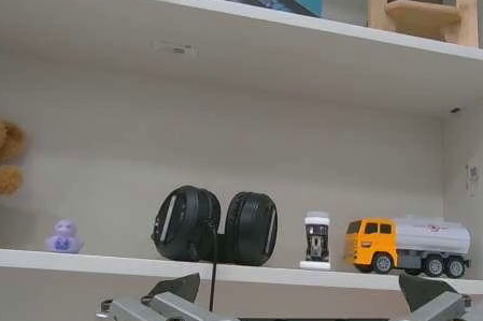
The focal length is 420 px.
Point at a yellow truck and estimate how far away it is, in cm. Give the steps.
Pixel: (412, 244)
Edges: (345, 241), (468, 249)
Apparent size = √((468 - 345)² + (249 - 241)²) = 123 px
Real size ≈ 20.1 cm
Depth = focal length × real size / apparent size = 420 × 20.1 / 123 = 68.6 cm
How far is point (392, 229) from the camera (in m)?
0.660
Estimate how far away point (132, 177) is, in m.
0.722
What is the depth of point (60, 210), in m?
0.688
